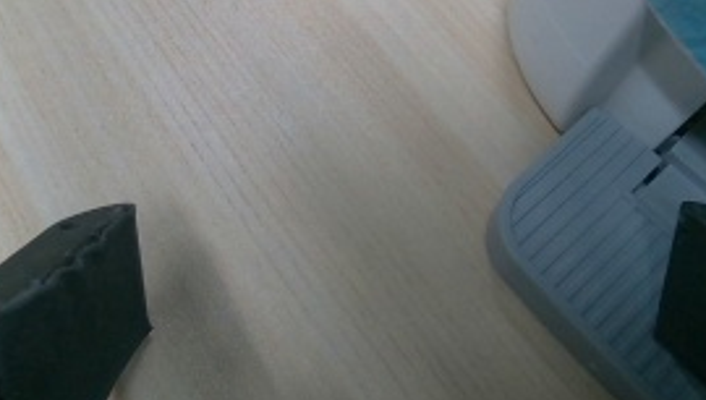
Q: Where in the image can you see the grey pedal?
A: (610, 265)
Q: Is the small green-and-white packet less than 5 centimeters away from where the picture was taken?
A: not in the image
